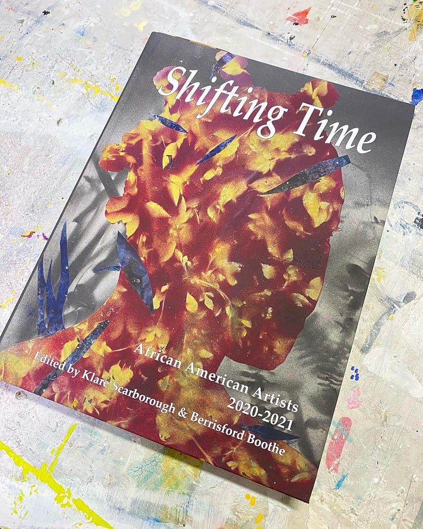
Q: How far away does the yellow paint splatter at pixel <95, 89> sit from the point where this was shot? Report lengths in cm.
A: 50.3 cm.
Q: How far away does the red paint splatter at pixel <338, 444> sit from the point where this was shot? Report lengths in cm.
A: 43.1 cm.
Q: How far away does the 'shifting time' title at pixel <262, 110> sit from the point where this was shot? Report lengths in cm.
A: 47.8 cm.
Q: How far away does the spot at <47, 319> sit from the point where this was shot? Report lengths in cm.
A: 45.2 cm.
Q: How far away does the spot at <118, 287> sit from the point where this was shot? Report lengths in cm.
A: 45.3 cm.
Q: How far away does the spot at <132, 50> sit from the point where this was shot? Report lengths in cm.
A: 50.8 cm.
